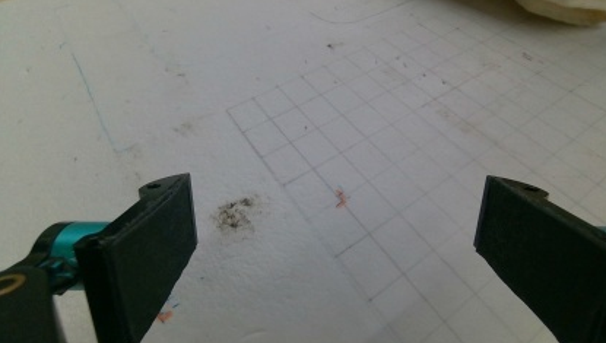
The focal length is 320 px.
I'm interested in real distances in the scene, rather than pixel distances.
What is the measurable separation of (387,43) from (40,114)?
0.827ft

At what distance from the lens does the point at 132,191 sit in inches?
6.78

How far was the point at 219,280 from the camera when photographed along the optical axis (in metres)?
0.143

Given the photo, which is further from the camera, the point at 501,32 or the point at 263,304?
the point at 501,32

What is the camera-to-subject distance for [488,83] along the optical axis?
21.8cm

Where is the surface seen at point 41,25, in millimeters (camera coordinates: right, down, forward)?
(-229, -128, 276)

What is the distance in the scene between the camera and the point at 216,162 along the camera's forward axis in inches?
7.18

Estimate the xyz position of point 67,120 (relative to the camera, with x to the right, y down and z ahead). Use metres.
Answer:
(-0.154, -0.033, 0.206)

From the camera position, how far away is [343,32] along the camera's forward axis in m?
0.258

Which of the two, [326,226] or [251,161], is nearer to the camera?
[326,226]

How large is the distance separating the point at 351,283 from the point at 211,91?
15.7 centimetres

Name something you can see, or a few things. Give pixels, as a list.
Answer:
- cloth (564, 9)

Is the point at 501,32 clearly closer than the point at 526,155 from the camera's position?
No

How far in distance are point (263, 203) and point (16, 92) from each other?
204 millimetres

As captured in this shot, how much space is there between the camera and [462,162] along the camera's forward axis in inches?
7.03

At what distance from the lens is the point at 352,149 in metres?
0.186

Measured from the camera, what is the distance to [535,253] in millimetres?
75

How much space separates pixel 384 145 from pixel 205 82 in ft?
0.435
